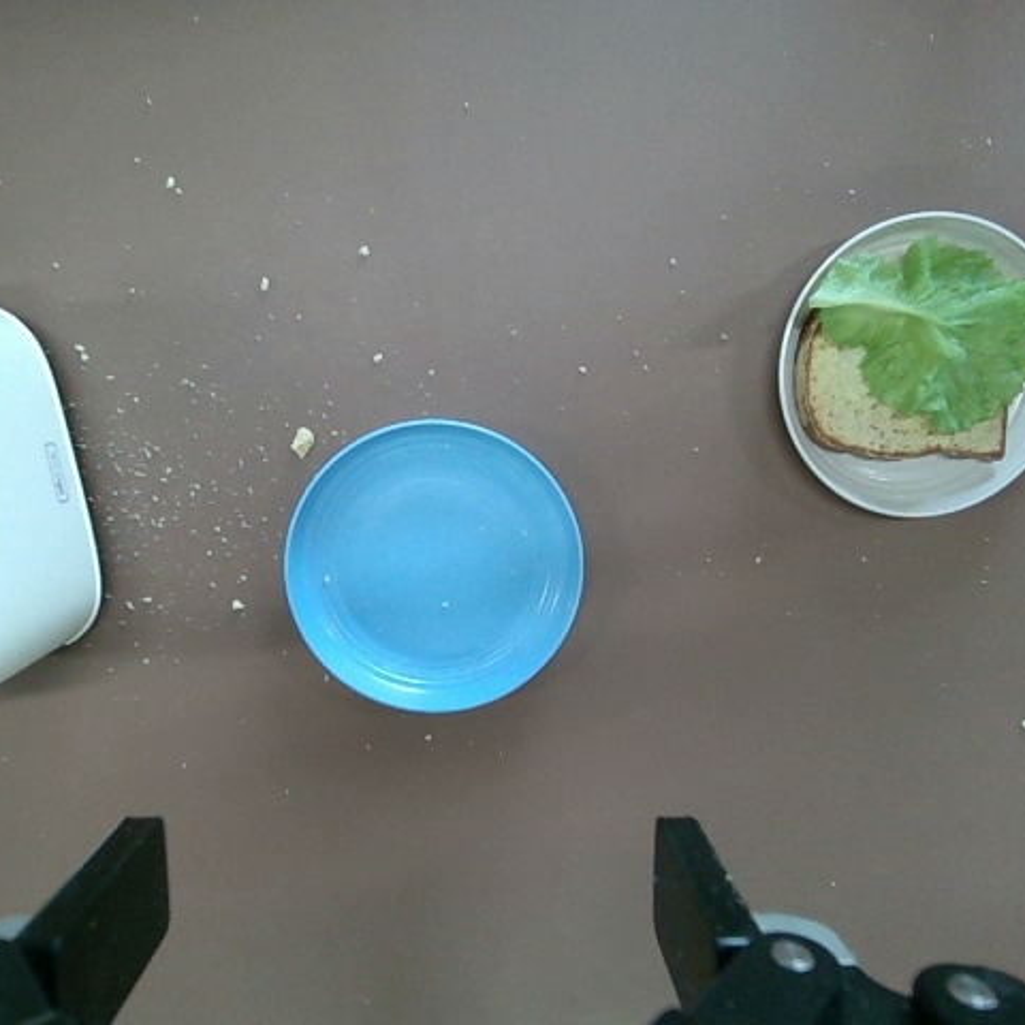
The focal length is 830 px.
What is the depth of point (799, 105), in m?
0.536
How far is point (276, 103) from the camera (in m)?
0.525
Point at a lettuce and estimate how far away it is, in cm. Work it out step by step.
Location: (951, 332)
Edge pixels: (893, 406), (961, 249)
Size in the image = √((961 - 893)² + (406 - 249)²) = 171 px
Physical size ≈ 11.3 cm
Depth = focal length × physical size / size in the image = 830 × 11.3 / 171 = 54.8 cm
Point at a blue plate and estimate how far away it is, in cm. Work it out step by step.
Location: (432, 560)
Edge pixels: (287, 566), (581, 566)
Size in the image = 581 - 287 = 294 px
Physical size ≈ 19.6 cm
Depth = focal length × physical size / size in the image = 830 × 19.6 / 294 = 55.3 cm
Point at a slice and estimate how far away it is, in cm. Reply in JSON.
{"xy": [846, 421], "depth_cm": 54.4}
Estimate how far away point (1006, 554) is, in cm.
58.3
